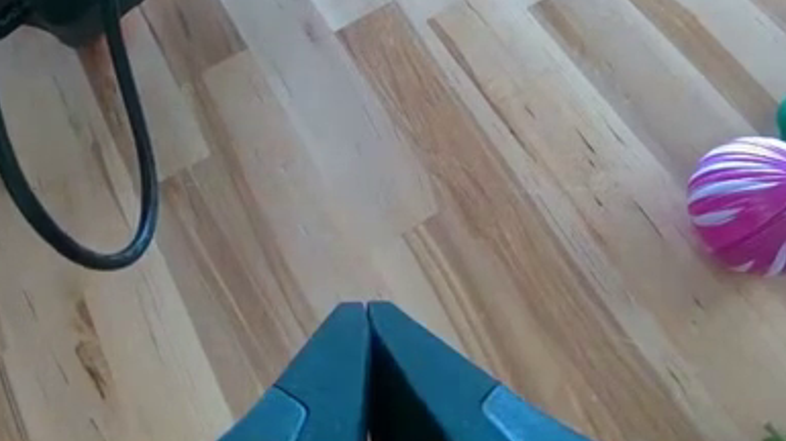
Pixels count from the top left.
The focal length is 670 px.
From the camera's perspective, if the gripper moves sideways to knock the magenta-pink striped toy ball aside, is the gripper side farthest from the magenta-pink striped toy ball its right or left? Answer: left
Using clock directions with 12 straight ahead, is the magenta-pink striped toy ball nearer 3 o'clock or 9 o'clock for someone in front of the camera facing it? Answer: 9 o'clock
